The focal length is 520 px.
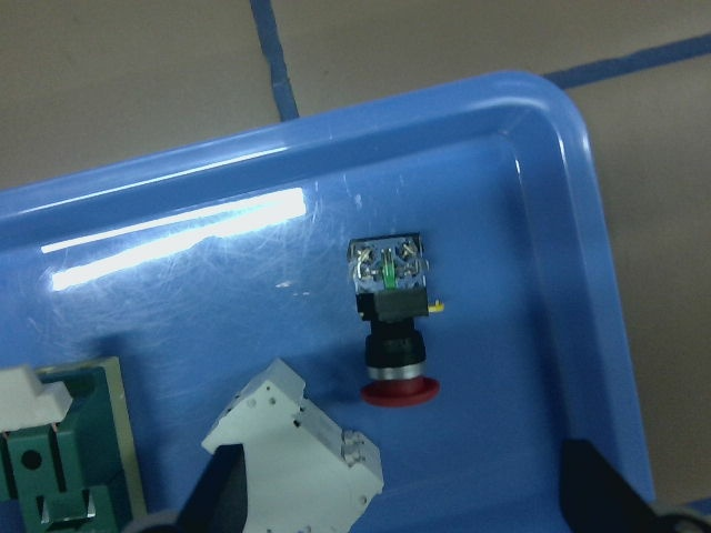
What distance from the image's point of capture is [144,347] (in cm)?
26.2

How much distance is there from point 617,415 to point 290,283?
0.170m

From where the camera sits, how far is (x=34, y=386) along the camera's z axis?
0.706 ft

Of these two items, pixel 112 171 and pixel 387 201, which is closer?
pixel 112 171

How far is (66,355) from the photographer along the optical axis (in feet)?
0.857

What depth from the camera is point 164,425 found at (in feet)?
0.873

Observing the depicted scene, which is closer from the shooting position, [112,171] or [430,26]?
[112,171]

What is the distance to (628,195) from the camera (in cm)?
26.5

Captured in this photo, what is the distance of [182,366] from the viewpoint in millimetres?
264

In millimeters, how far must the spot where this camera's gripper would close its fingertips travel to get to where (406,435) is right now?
116

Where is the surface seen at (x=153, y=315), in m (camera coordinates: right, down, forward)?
(-0.104, 0.024, 0.261)

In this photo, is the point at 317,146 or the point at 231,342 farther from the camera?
the point at 231,342

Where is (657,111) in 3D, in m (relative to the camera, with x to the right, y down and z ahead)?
(0.152, -0.080, 0.262)

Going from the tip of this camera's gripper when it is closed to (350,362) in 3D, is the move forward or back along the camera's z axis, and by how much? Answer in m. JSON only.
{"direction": "forward", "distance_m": 0.106}

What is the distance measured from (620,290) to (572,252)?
49 millimetres

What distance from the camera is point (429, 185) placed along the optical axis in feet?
0.856

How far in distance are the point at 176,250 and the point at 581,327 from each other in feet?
0.666

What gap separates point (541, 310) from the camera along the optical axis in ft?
0.875

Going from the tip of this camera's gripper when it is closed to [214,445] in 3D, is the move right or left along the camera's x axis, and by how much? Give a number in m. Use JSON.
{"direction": "left", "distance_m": 0.077}

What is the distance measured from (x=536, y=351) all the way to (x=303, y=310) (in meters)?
0.123

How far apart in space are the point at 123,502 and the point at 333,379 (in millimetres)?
117

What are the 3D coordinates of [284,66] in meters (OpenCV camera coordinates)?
(-0.036, -0.099, 0.252)

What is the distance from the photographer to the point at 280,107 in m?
0.254

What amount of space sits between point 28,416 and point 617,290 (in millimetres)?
265

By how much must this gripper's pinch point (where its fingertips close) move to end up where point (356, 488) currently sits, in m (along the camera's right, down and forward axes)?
(-0.014, 0.044, 0.077)
